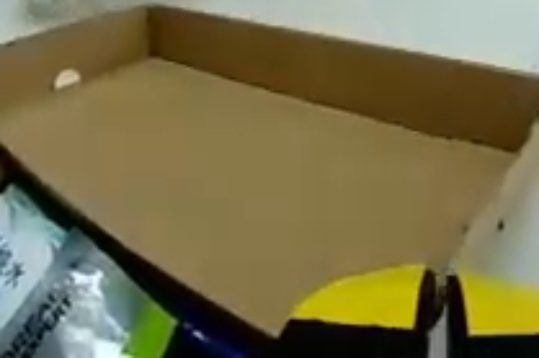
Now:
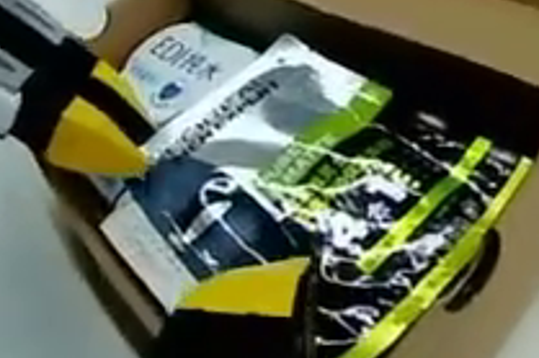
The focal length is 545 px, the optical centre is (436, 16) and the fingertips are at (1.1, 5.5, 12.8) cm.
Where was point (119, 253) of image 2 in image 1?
out of view
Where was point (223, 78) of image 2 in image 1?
[26, 286]
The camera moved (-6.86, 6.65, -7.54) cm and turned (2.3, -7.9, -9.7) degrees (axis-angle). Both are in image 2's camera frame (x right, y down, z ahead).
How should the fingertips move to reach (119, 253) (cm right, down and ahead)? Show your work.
In image 1: out of view, so can't triangulate
Depth by eye ≈ 18.1 cm
Right of the camera ≈ -13.0 cm
Down from the camera ≈ 9.8 cm
Offset = (right, down, depth) − fingertips = (-13.0, 9.8, 18.1) − (1.1, 5.5, 12.8) = (-14.1, 4.3, 5.3) cm
Between the fingers? no
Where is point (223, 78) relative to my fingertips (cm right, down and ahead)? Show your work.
In image 1: (26, 286)
Lens distortion: too large to triangulate
Depth by eye ≈ 27.0 cm
Right of the camera ≈ -11.2 cm
Down from the camera ≈ 3.3 cm
Offset = (right, down, depth) − fingertips = (-11.2, 3.3, 27.0) − (1.1, 5.5, 12.8) = (-12.3, -2.2, 14.2) cm
Between the fingers? no
